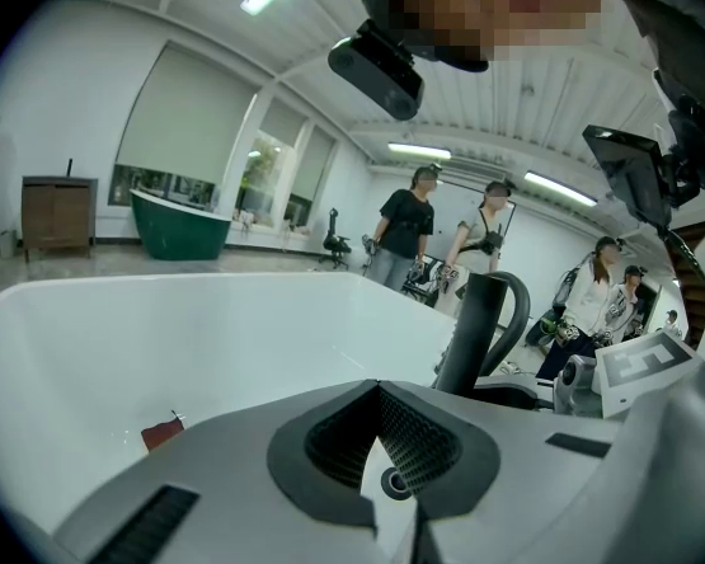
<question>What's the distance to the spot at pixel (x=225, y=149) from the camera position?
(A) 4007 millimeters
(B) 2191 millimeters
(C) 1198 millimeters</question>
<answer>B</answer>
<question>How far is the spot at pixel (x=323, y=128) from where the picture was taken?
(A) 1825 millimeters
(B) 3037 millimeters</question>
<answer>B</answer>
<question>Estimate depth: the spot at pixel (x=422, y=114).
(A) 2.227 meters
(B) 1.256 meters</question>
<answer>A</answer>
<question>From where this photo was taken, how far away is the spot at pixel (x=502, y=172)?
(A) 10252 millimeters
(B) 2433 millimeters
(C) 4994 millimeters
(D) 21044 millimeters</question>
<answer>B</answer>
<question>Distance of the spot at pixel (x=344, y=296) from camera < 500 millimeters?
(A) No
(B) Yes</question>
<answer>A</answer>
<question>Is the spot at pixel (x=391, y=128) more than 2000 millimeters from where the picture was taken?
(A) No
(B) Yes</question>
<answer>B</answer>
